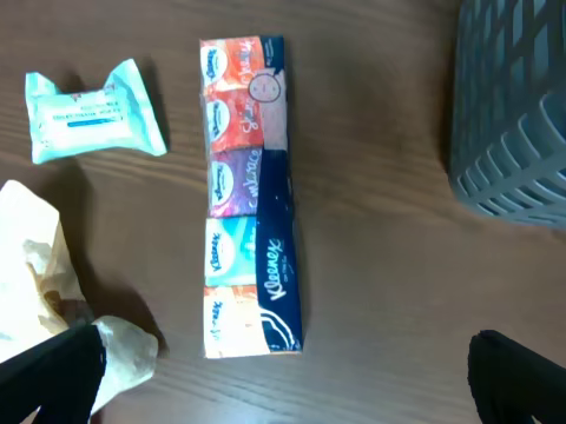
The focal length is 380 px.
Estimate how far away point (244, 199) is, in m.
0.30
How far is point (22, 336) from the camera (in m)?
0.33
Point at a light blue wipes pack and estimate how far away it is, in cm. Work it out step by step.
Pixel: (96, 113)
Endpoints: (28, 119), (152, 106)
Span in pixels = √((152 − 28)² + (119 − 106)²) = 125 px
True span ≈ 11.1 cm
Distance = focal length × true span / span in pixels = 380 × 11.1 / 125 = 33.7 cm
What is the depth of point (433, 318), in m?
0.33
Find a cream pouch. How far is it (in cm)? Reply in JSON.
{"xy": [6, 265], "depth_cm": 33.2}
